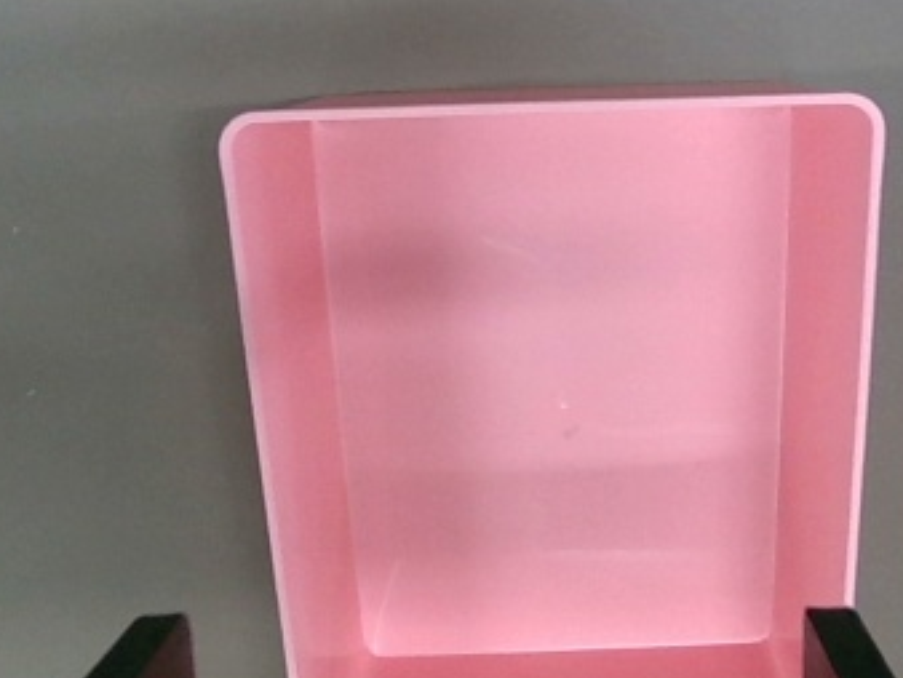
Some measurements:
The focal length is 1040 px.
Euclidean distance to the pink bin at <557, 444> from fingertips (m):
0.355
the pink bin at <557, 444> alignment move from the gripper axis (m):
right: 0.009, down: 0.077
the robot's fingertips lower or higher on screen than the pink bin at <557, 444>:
lower
